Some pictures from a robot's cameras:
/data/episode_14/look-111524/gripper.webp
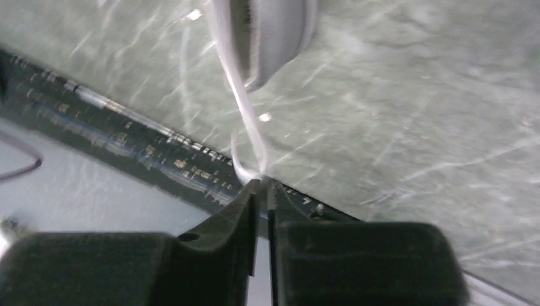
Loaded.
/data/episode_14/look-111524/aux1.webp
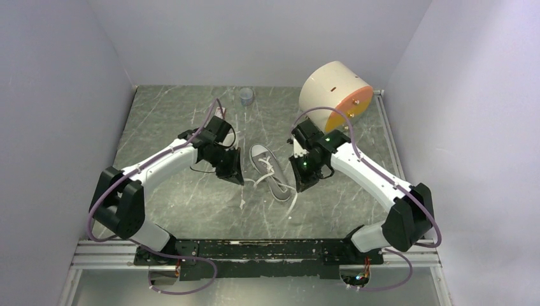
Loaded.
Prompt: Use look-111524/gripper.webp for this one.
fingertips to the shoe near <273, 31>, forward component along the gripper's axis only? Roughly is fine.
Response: Roughly 75 millimeters.

